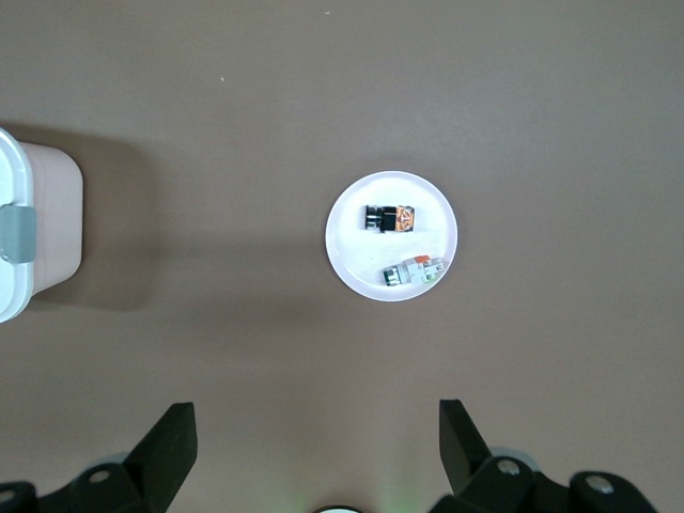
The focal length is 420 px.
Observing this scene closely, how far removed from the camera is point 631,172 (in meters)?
0.569

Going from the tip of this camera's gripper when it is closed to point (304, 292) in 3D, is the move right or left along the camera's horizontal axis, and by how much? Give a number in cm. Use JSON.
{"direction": "left", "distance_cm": 5.0}

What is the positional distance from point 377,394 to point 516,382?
214 mm

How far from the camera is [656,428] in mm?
635

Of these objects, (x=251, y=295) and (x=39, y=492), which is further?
(x=39, y=492)

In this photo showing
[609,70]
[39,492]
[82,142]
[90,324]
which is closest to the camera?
[609,70]

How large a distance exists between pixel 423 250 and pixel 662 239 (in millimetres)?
339

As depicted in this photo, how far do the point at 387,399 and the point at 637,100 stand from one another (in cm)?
55.1

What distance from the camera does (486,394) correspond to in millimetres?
637

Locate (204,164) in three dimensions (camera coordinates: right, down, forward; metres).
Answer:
(-0.201, -0.135, 0.593)

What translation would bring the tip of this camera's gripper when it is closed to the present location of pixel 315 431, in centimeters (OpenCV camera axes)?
(-3.5, 21.8, 49.8)

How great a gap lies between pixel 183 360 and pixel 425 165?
1.559 feet

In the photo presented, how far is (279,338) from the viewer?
0.636 metres

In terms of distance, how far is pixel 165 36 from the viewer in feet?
1.849

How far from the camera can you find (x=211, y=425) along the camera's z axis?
66.8 centimetres

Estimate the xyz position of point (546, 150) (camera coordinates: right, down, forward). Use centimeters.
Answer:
(28.0, -15.0, 56.9)

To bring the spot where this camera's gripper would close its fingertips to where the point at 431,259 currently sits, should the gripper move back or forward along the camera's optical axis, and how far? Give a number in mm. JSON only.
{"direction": "forward", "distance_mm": 428}

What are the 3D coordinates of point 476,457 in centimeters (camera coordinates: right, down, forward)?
(3.6, 5.5, 11.3)

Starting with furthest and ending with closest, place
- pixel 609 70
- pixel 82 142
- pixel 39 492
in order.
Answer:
pixel 39 492 → pixel 82 142 → pixel 609 70

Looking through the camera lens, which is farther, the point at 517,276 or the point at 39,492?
the point at 39,492

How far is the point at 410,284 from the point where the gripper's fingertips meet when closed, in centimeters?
44.4

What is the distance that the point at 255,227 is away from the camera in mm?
607

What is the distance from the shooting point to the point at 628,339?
61.2cm

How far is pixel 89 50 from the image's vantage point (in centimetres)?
57.2

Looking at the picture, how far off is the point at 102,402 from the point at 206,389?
0.586 ft

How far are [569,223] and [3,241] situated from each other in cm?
71.3

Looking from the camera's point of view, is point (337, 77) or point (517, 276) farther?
point (517, 276)
